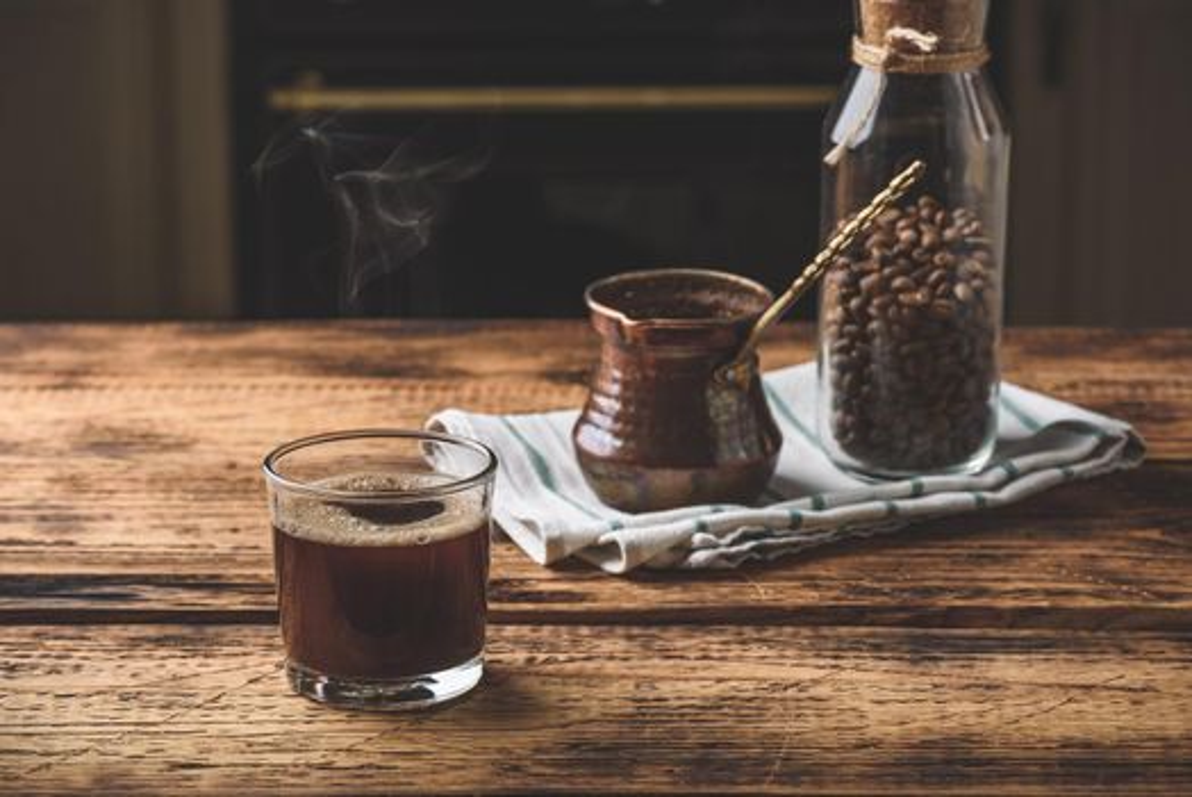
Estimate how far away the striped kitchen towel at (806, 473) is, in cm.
129.7
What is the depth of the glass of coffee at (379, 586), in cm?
111.2
